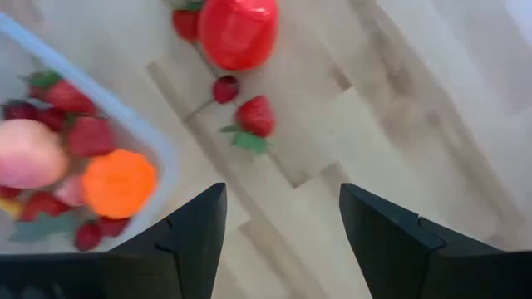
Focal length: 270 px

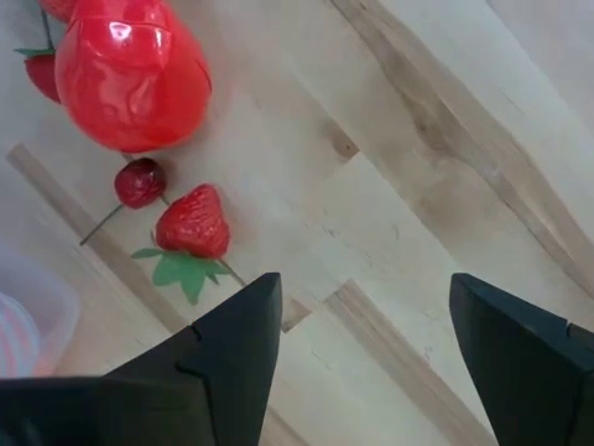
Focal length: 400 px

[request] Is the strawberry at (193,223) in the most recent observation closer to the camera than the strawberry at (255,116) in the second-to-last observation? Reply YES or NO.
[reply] YES
